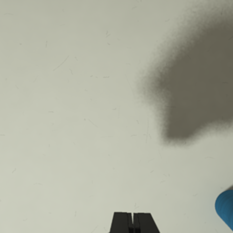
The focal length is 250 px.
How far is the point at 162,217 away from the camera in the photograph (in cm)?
24.5

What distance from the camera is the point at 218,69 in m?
0.239

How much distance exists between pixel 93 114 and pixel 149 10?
0.365 ft

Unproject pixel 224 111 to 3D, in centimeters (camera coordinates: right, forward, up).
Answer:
(10.1, 24.0, 0.5)

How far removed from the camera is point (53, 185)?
245 millimetres

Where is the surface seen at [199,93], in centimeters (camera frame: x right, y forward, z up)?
(7.7, 24.0, 2.1)

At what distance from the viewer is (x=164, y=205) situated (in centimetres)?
24.4

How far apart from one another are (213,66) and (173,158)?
0.094m

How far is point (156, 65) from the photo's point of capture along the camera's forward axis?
0.787 feet

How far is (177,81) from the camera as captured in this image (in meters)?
0.240

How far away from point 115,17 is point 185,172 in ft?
0.530

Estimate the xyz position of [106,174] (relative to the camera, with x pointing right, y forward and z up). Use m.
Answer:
(-0.010, 0.244, -0.055)

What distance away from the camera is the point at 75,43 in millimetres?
240

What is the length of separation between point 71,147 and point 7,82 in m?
0.088

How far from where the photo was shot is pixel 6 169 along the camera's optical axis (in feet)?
0.804

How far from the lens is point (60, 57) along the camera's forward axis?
241 mm

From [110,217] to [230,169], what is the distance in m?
0.124
